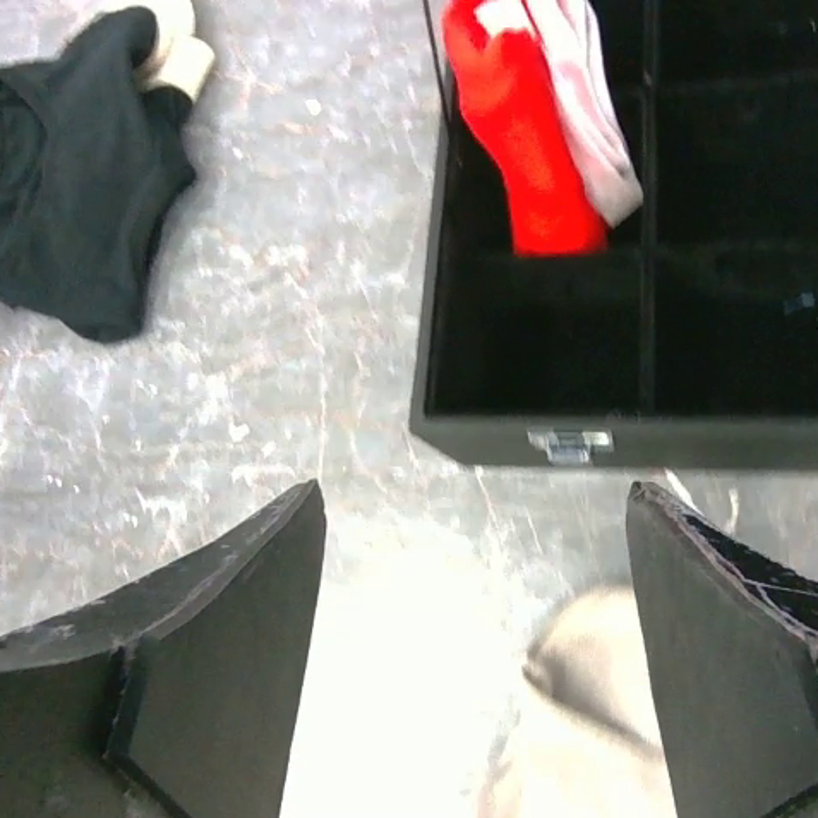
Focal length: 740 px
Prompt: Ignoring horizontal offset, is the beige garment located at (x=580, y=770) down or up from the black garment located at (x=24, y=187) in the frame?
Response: down

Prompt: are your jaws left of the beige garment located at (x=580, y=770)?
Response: yes

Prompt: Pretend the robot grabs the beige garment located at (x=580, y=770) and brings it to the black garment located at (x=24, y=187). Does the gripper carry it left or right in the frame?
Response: left

